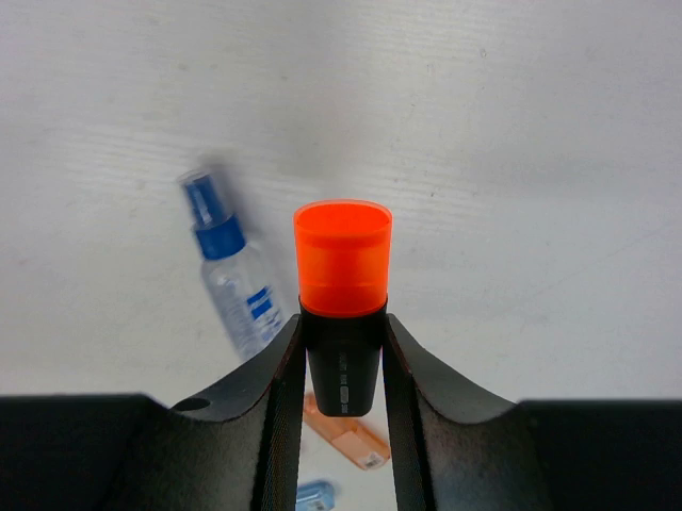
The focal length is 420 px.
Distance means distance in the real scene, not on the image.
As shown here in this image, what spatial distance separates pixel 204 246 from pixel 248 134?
2.31 inches

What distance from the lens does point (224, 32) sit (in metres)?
0.18

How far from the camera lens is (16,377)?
26.8 centimetres

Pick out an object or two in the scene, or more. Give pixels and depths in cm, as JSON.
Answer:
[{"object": "orange cap", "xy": [342, 280], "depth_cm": 12.3}]

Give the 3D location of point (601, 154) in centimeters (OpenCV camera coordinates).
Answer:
(13.4, -5.7, 22.0)

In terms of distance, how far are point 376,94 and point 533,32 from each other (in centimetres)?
7.6

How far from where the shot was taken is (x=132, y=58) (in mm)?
184

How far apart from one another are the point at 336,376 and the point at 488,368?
0.18m

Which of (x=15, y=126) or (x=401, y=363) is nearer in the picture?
(x=401, y=363)

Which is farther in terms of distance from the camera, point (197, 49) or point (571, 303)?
point (571, 303)

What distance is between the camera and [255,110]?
198mm

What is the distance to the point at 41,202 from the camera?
0.699 ft

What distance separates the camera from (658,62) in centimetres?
19.9

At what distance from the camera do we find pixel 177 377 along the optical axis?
0.28 metres

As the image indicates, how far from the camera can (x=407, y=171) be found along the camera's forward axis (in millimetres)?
218

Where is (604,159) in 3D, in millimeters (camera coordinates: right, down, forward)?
(136, -55, 221)

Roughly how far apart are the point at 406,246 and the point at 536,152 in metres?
0.08

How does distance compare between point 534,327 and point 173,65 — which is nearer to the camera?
point 173,65
